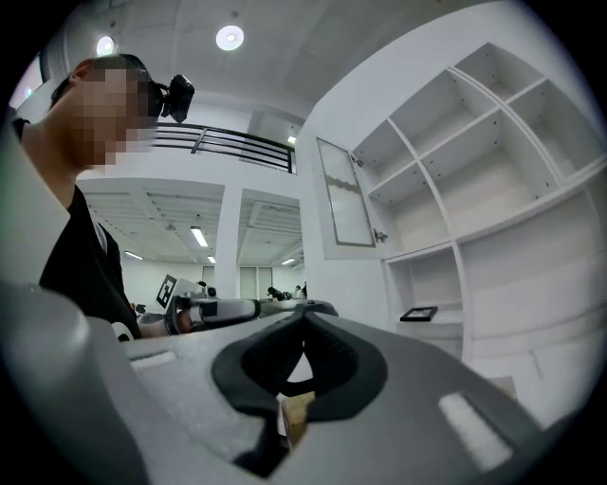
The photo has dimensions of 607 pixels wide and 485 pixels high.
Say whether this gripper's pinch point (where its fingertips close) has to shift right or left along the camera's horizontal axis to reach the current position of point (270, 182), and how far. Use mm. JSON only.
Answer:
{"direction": "left", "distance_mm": 448}

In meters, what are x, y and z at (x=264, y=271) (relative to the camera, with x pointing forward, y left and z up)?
(5.984, 1.737, -1.312)

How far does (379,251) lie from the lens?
1.817 feet

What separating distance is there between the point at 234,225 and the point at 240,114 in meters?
3.208

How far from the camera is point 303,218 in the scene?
6.038 ft

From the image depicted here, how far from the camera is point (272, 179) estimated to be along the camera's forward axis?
185.9 cm

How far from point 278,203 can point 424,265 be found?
1.864m

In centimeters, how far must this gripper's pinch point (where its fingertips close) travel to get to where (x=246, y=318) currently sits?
10.4

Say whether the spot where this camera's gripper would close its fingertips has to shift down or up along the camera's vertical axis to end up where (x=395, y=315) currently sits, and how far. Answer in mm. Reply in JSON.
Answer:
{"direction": "down", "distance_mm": 248}

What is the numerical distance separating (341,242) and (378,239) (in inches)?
8.64

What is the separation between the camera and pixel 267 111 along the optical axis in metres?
2.716

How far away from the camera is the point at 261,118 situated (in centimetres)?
304.5

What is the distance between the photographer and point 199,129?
5.703 feet

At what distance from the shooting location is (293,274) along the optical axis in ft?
19.865

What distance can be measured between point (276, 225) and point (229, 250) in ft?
5.968

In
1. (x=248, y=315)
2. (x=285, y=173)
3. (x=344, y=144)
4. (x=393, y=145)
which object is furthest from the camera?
(x=285, y=173)

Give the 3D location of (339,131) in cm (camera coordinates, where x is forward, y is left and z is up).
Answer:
(125.4, -36.0, 114.5)

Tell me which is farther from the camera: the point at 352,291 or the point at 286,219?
the point at 286,219

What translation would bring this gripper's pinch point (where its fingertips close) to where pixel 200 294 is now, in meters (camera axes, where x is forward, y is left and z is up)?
(0.102, 0.173, -0.039)

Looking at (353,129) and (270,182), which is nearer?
(353,129)

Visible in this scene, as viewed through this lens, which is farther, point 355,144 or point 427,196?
point 355,144

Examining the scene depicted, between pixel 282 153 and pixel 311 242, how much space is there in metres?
1.891

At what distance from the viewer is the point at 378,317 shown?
0.788 metres

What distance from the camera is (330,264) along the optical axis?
1286 millimetres

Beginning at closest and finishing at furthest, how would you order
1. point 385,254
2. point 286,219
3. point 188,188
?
point 385,254 < point 188,188 < point 286,219

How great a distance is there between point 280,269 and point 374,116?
5.704m

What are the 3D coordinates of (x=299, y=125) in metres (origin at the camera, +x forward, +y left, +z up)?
(3.182, 0.136, 3.062)
